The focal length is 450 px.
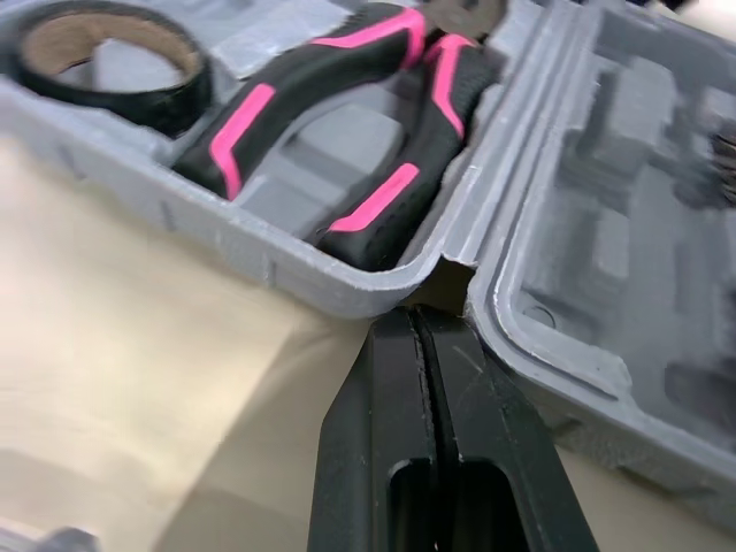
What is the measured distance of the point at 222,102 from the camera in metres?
0.110

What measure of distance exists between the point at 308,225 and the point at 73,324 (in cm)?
5.2

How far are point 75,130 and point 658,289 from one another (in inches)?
5.47

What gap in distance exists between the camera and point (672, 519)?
86 mm

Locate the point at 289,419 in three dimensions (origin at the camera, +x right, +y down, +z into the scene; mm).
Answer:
(-16, 27, 88)

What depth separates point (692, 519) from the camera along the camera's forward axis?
0.284 feet

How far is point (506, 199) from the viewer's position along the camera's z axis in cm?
9.7

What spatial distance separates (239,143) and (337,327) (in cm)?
4.4

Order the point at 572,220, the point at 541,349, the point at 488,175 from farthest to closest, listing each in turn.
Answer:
the point at 572,220 > the point at 488,175 > the point at 541,349

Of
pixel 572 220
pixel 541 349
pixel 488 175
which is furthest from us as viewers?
pixel 572 220

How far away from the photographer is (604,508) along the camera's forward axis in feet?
0.276

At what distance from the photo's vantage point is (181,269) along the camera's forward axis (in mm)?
99

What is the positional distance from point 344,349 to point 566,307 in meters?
0.055

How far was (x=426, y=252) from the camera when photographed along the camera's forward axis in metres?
0.086

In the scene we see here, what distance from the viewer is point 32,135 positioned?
0.094 m

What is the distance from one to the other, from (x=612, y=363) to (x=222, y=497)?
7.2 cm

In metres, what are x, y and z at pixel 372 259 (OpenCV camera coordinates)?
(0.000, -0.004, 0.090)

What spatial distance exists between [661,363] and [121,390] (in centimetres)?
11.7

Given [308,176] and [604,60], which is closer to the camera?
[308,176]

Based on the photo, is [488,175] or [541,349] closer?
[541,349]

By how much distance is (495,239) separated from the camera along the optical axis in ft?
0.293

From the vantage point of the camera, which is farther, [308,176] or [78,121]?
[308,176]

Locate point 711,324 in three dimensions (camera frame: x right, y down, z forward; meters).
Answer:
(0.086, 0.012, 0.115)
